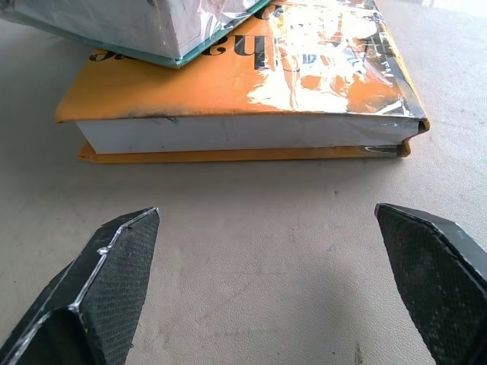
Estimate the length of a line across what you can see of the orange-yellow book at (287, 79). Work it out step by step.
Real size ≈ 16.0 cm
Edge pixels: (71, 85), (408, 76)
Size in pixels = sqrt((408 - 71)^2 + (85 - 76)^2) = 337 px
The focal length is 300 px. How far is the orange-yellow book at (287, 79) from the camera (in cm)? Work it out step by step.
Depth = focal length * real size / size in pixels = 300 * 16.0 / 337 = 14.2 cm
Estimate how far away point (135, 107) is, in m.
0.13
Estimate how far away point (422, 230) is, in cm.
7.4
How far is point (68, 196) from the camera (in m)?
0.14
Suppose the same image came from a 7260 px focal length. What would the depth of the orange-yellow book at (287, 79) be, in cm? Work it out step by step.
Depth = focal length * real size / size in pixels = 7260 * 16.0 / 337 = 344.7 cm
